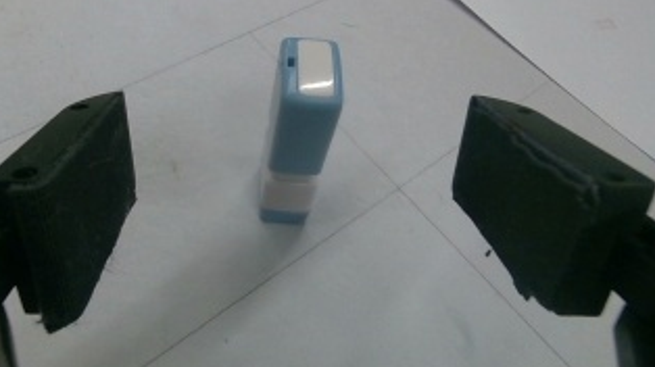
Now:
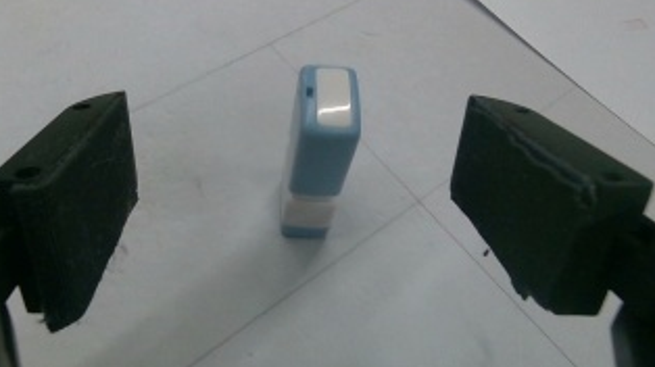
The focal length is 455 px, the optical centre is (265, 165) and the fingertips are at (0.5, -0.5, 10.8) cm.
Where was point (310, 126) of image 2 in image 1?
[291, 96]
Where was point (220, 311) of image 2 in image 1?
[196, 297]
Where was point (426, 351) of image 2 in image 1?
[407, 336]
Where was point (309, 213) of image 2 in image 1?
[289, 194]
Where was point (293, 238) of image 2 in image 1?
[272, 223]
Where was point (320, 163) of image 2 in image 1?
[300, 138]
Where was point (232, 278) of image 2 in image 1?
[209, 263]
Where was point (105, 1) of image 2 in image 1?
out of view
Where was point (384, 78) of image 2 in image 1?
[364, 69]
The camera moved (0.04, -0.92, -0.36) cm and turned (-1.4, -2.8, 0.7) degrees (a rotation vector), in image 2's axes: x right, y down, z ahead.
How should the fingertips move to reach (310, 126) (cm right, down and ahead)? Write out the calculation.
In image 1: (291, 96)
Lens distortion: small
With the camera's turn undone = (291, 96) rotated by (1.4, 2.8, -0.7) degrees = (313, 84)
Shift in y = 84 - 126 = -42 px
Pixels from centre = 84 - 165 = -81 px
Depth = (focal length * move down - pixels from centre * move ahead) / shift = (455 * (-0.92) - (-81) * (-0.36)) / (-42) = (-418.6 - 29.16) / (-42) = -447.76 / (-42) = 10.7 cm
Right of the camera = (x - centre x) * depth / focal length = (310 - 265) * 10.7 / 455 = 1.1 cm
Down from the camera = (y - centre y) * depth / focal length = (126 - 165) * 10.7 / 455 = -0.9 cm
From the fingertips = (right, down, depth) - fingertips = (1.1, -0.9, 10.7) - (0.5, -0.5, 10.8) = (0.6, -0.4, -0.1) cm
Would the fingertips close on that exact spot? yes
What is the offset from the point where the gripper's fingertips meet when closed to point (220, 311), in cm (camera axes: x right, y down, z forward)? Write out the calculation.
In image 1: (196, 297)
Lens distortion: small
With the camera's turn undone = (196, 297) rotated by (1.4, 2.8, -0.7) degrees = (221, 285)
Shift in y = 285 - 311 = -26 px
Pixels from centre = 285 - 165 = 120 px
Depth = (focal length * move down - pixels from centre * move ahead) / shift = (455 * (-0.92) - 120 * (-0.36)) / (-26) = (-418.6 - (-43.2)) / (-26) = -375.4 / (-26) = 14.4 cm
Right of the camera = (x - centre x) * depth / focal length = (220 - 265) * 14.4 / 455 = -1.4 cm
Down from the camera = (y - centre y) * depth / focal length = (311 - 165) * 14.4 / 455 = 4.6 cm
From the fingertips = (right, down, depth) - fingertips = (-1.4, 4.6, 14.4) - (0.5, -0.5, 10.8) = (-1.9, 5.1, 3.6) cm
Would the fingertips close on that exact spot? no
